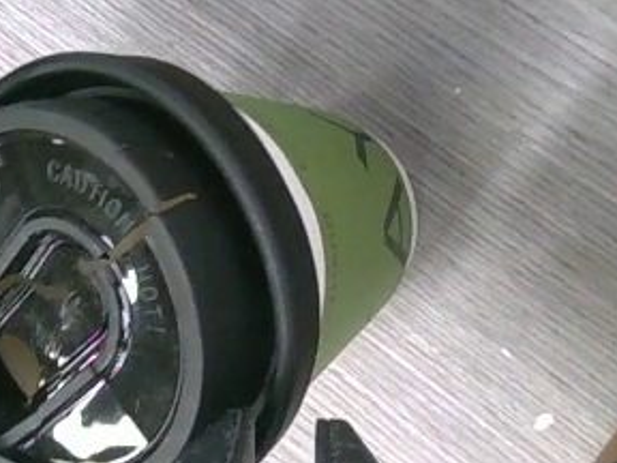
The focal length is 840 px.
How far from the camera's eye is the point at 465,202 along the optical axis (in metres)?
0.239

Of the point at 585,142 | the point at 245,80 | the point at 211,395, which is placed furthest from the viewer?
the point at 245,80

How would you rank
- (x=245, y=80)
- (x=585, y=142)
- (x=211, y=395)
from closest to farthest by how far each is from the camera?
1. (x=211, y=395)
2. (x=585, y=142)
3. (x=245, y=80)

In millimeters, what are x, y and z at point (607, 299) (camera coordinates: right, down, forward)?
(81, 19, 227)

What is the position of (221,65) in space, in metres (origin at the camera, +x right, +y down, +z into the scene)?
(-0.027, -0.050, 0.266)

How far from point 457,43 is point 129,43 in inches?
4.22

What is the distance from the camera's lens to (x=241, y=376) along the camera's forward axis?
0.456ft

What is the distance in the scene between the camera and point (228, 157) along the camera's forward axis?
13.7cm

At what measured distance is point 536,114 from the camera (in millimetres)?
229

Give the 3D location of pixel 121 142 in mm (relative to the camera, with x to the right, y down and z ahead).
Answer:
(-30, -14, 134)

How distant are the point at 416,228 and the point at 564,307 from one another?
0.047m

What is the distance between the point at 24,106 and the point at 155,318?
41 mm

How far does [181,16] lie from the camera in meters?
0.269

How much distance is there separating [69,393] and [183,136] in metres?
0.050

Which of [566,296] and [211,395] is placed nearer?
[211,395]

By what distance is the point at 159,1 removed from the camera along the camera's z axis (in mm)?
271

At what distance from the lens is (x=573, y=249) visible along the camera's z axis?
9.02 inches

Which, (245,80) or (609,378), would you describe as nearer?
(609,378)

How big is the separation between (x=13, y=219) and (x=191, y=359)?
4.4 cm

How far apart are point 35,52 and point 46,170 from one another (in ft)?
0.546

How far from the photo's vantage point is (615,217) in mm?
224

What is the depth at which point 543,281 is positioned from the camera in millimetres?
233

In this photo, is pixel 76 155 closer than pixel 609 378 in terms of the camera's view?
Yes
